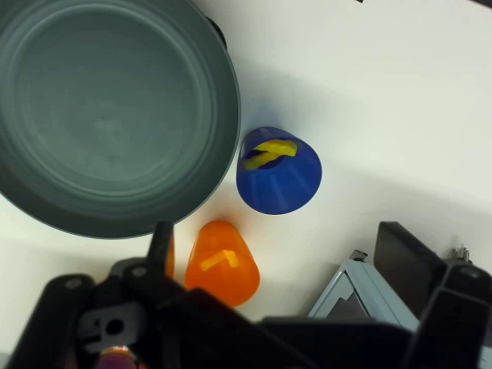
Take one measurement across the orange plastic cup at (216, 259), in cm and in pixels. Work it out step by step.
Physical span ≈ 7.6 cm
Opposite edges: (192, 249), (260, 277)
Span in pixels = √((260 - 192)² + (277 - 249)²) = 74 px
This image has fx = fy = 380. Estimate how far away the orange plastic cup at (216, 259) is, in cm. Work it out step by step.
Distance = focal length × physical span / span in pixels = 380 × 7.6 / 74 = 39.0 cm
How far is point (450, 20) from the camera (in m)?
0.353
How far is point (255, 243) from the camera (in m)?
0.459
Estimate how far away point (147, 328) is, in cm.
11.6
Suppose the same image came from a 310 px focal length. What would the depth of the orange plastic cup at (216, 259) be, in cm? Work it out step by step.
Distance = focal length × physical span / span in pixels = 310 × 7.6 / 74 = 31.8 cm
